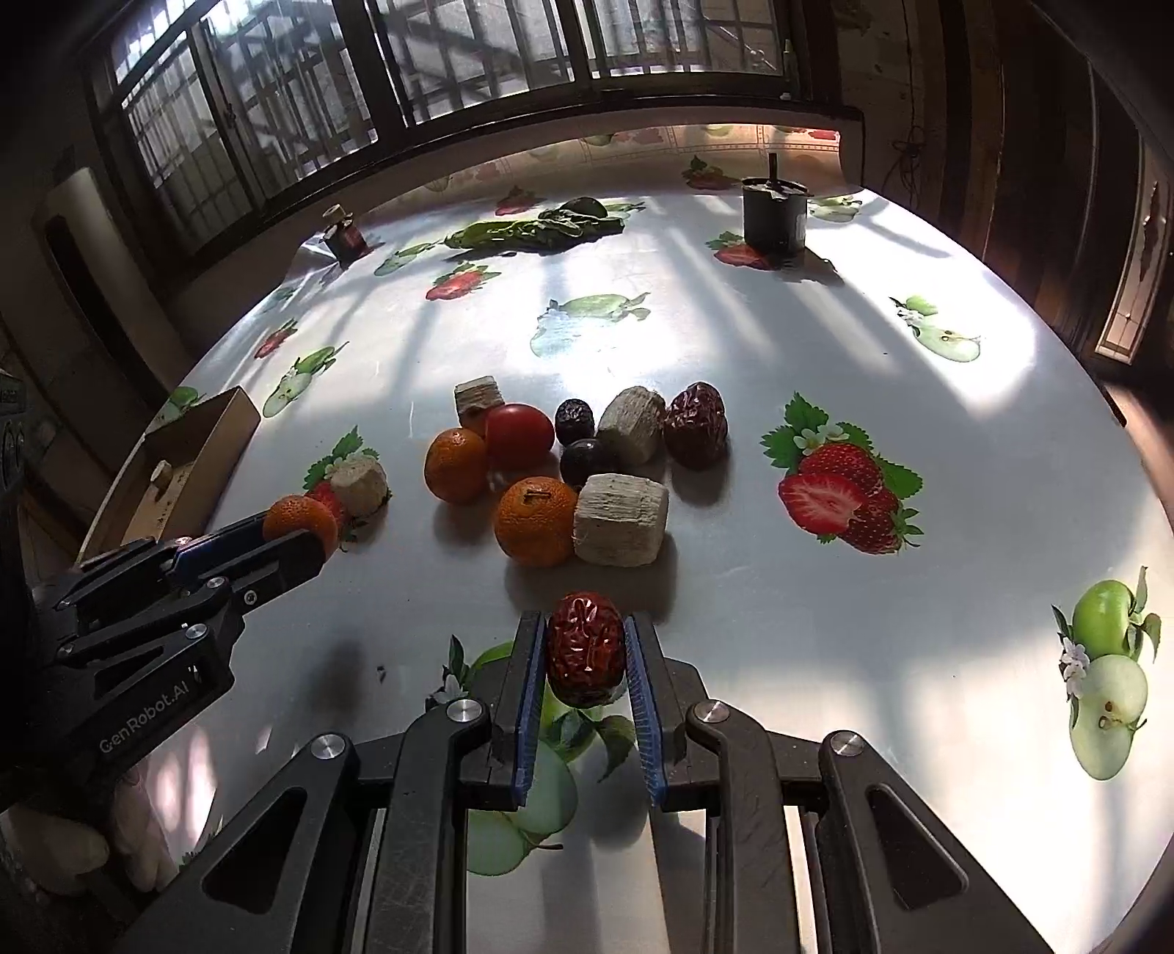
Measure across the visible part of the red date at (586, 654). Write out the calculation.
Actual span: about 3.2 cm
Edge pixels: (586, 591), (586, 709)
Span in the image = 709 - 591 = 118 px
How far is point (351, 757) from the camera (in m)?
0.064
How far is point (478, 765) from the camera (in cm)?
6.8
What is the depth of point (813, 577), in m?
0.153
